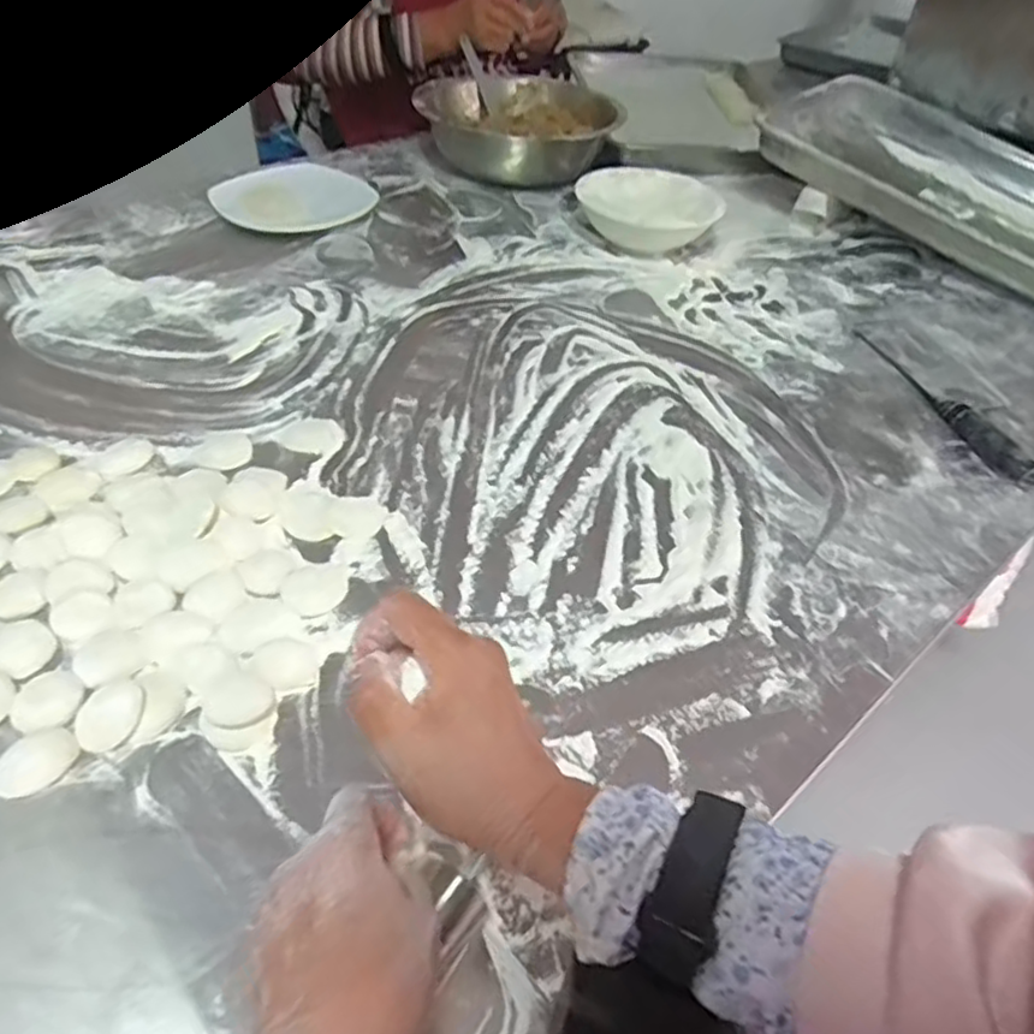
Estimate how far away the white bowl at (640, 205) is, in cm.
95.9
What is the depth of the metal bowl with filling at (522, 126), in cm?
112.7
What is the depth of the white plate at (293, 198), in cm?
99.2
